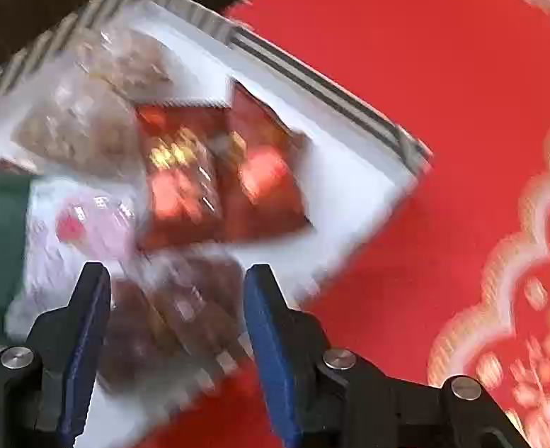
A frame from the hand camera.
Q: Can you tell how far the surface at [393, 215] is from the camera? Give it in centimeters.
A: 20.9cm
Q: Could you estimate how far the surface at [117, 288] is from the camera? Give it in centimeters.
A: 15.6cm
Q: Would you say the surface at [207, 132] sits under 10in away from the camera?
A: Yep
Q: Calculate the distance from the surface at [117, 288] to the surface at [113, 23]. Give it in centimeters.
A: 19.6cm
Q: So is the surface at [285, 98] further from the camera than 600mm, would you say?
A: Nope
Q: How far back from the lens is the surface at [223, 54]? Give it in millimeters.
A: 243mm
